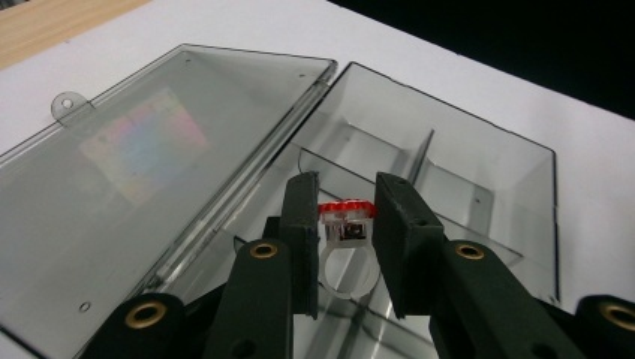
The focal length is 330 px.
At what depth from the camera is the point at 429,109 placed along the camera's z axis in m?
0.19

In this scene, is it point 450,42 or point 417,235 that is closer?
point 417,235

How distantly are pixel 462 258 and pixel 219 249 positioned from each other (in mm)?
111

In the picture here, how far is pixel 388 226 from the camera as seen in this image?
88 mm

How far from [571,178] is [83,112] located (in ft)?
1.04

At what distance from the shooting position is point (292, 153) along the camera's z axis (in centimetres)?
16.5

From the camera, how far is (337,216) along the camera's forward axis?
9.7cm

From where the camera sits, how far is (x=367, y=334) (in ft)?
0.47

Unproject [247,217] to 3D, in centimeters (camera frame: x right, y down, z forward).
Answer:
(-3.4, 1.9, 16.0)

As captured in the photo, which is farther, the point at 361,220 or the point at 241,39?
the point at 241,39

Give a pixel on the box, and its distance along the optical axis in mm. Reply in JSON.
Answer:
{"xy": [479, 150], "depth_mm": 190}

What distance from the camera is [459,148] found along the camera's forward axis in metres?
0.20

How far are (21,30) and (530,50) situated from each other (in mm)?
455

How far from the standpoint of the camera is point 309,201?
0.295ft

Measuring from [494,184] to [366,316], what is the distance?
12.0cm

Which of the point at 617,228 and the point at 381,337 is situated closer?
the point at 381,337

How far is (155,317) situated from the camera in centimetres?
5.9

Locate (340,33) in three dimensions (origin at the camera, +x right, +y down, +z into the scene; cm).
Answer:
(2.0, -13.0, 28.8)

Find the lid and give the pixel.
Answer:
(150, 163)
